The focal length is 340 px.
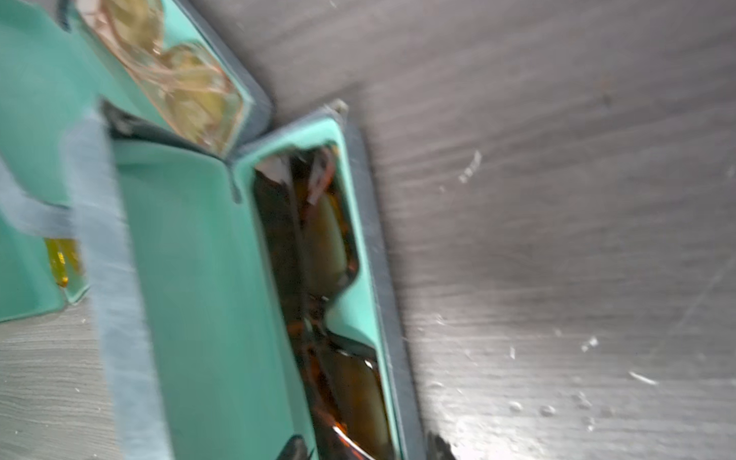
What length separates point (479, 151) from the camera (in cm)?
13.1

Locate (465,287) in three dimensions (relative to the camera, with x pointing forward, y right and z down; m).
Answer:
(0.135, 0.039, 0.022)

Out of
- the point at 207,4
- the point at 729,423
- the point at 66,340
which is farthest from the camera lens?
the point at 66,340

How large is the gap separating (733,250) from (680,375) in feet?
0.128

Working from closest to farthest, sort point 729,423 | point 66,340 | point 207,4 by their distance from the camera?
1. point 729,423
2. point 207,4
3. point 66,340

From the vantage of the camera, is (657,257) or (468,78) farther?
(468,78)

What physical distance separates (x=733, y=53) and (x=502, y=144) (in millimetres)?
65

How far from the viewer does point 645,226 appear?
10.8 cm

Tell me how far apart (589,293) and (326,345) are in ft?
0.340

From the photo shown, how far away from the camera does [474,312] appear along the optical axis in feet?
0.437

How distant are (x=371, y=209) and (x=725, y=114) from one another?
0.117 metres

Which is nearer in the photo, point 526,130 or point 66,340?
point 526,130

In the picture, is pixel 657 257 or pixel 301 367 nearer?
pixel 657 257

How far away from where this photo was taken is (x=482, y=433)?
5.22 inches

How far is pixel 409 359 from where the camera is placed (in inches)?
5.76

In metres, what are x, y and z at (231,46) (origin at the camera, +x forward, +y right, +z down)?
(0.190, -0.071, -0.089)

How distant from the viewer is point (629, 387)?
0.110 m

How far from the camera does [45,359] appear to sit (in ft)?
1.006

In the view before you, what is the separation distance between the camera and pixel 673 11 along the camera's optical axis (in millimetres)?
105

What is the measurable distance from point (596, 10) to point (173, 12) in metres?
0.191

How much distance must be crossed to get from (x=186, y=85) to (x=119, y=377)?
13.9cm

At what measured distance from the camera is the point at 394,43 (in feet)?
0.480

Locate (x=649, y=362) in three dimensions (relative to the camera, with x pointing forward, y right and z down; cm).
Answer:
(10.7, 9.4, 4.1)
